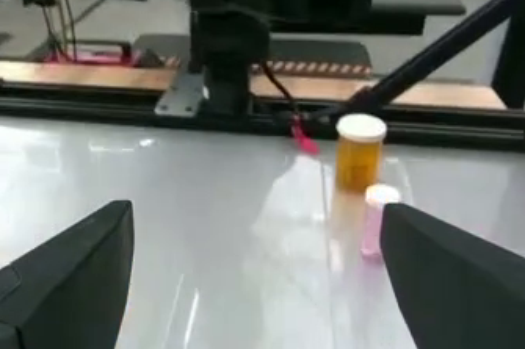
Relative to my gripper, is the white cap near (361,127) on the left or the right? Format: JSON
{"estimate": "right"}

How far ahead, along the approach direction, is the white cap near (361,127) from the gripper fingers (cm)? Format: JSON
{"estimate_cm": 38}

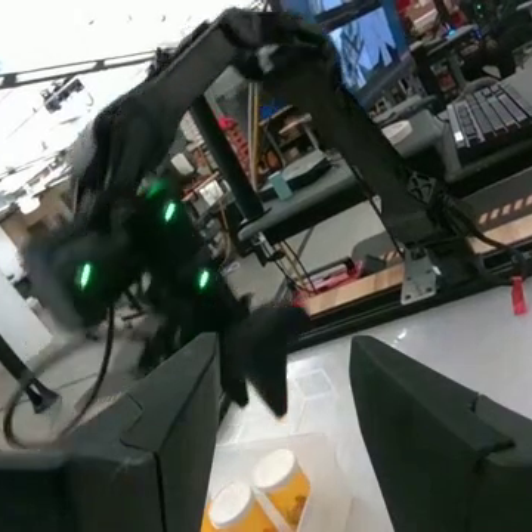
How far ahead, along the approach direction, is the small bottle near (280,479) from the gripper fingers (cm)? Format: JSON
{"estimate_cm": 24}

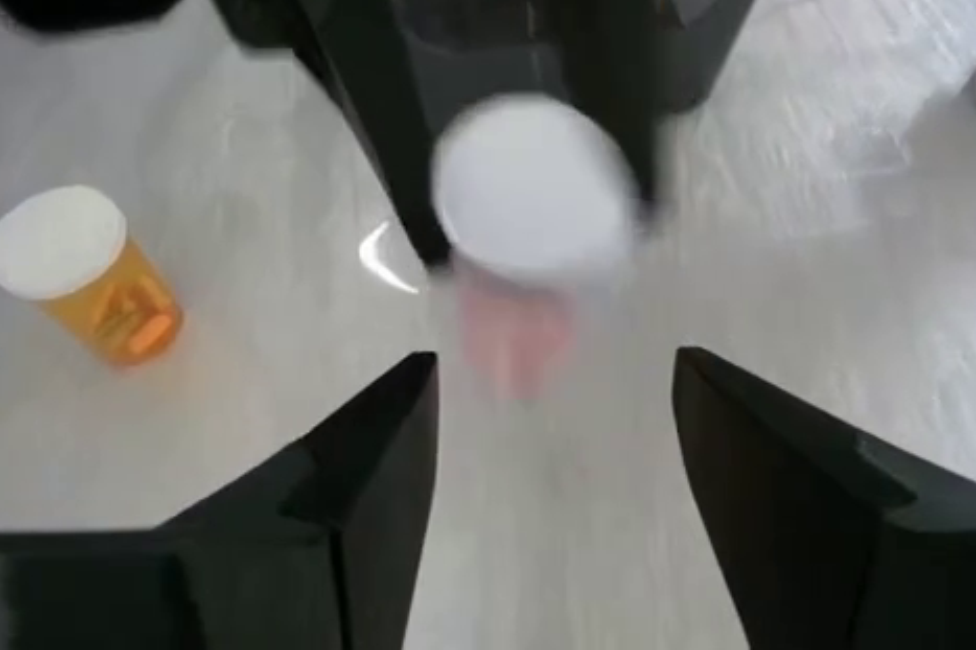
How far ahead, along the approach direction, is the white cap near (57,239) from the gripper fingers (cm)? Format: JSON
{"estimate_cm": 13}

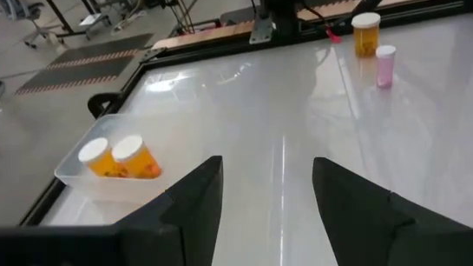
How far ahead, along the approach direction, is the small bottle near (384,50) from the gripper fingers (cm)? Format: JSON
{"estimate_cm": 33}

